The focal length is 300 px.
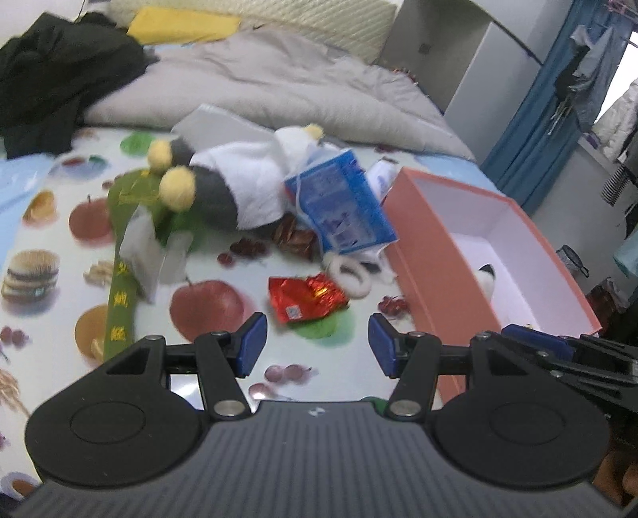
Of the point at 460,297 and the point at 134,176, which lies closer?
the point at 460,297

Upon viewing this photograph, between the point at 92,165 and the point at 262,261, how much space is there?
0.36 meters

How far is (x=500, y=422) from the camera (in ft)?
0.16

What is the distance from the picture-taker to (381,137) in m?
0.74

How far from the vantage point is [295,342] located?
322 mm

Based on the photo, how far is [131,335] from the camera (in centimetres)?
24.3

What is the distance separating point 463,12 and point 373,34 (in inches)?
28.31

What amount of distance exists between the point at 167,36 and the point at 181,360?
65.84 inches

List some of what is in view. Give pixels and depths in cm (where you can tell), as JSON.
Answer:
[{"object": "white fluffy hair ring", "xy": [353, 274]}, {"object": "blue-and-white soft plastic pack", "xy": [338, 206], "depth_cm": 37.5}, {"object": "crinkled red foil wrapper", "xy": [305, 299], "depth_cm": 34.9}]

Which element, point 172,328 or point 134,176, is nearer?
point 172,328

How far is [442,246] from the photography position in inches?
13.94

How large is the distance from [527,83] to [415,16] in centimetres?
105.2

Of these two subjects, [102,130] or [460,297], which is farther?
[102,130]

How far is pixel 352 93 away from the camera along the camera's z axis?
74.6cm

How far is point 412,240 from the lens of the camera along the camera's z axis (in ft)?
1.36

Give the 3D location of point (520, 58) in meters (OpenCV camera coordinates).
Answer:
(1.491, -1.418, 1.473)

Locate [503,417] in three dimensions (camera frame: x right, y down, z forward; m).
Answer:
(0.041, 0.038, 0.049)

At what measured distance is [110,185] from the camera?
385 mm
